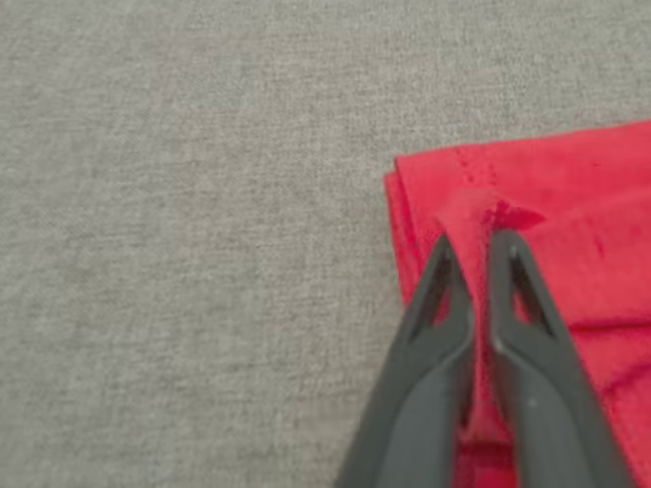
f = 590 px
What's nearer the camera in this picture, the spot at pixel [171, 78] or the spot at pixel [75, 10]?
It's the spot at pixel [171, 78].

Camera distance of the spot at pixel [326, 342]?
The spot at pixel [326, 342] sits about 12.0 centimeters away.

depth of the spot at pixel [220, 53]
The spot at pixel [220, 53] sits about 18.4 centimeters away.

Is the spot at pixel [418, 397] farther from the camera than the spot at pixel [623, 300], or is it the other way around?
Looks like the spot at pixel [623, 300].

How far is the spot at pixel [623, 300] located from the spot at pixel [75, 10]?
Roughly 19.8 centimeters in a straight line.

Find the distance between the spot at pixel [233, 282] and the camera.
I'd estimate 13.4 centimeters.

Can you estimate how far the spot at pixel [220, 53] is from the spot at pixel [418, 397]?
Straight line: 14.1 centimeters.

